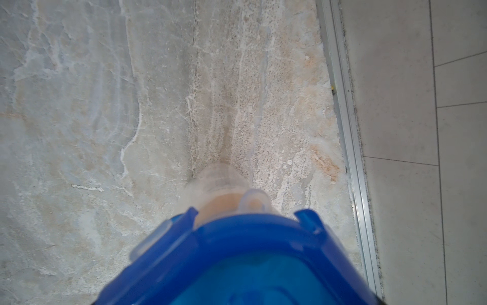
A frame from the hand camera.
distance left right from fingers to the metal track at (357, 177) (inches)? Format: JSON Use signs: + is left.
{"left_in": -8.0}
What's the approach distance from the fingertips to the metal track at (357, 177) (inches)? Format: JSON
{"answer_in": 6.9}
